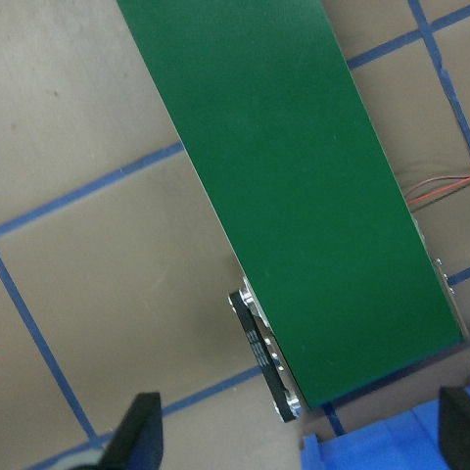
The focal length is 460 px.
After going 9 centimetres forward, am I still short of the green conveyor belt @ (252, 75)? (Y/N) Y
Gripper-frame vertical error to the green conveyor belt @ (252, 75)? 0.162 metres up
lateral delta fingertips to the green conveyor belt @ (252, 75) 0.022 metres left
